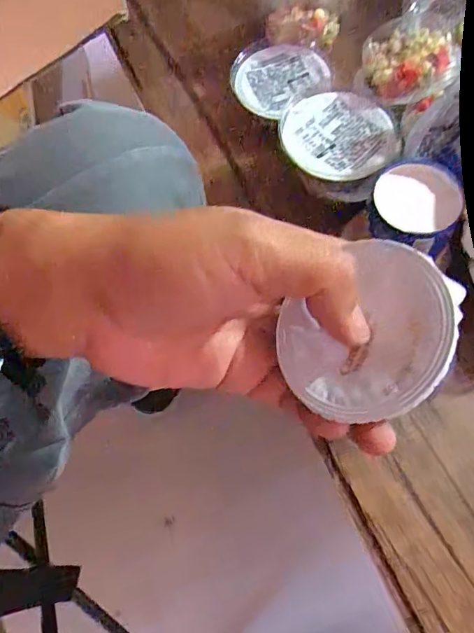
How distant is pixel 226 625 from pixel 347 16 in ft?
2.258

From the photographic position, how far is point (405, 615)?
9.93 inches

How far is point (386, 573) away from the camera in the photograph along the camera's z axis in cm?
26.0

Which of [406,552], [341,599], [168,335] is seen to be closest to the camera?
[168,335]

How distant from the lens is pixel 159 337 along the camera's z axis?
0.200 metres

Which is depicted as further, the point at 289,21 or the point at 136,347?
the point at 289,21

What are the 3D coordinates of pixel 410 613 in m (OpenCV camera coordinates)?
(0.088, 0.152, 0.251)

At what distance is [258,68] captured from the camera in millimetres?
365

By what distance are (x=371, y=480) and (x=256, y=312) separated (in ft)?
0.428

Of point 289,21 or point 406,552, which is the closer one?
point 406,552

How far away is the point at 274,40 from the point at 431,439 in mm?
305

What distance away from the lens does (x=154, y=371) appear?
0.680 ft

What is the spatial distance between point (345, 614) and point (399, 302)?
1.885ft

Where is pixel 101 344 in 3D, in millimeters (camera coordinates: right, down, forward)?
(-55, 12, 200)

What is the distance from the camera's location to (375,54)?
0.325m

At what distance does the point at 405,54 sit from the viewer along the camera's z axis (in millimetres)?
317

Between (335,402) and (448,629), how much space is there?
0.152 meters

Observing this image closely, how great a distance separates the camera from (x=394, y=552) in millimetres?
261

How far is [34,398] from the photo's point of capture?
0.294 m

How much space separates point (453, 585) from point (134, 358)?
0.202 metres

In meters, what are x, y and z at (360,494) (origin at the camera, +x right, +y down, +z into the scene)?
(0.068, 0.098, 0.272)

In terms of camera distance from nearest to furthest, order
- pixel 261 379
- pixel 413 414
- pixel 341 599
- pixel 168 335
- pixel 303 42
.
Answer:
pixel 168 335
pixel 261 379
pixel 413 414
pixel 303 42
pixel 341 599

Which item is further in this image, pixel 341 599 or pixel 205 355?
pixel 341 599
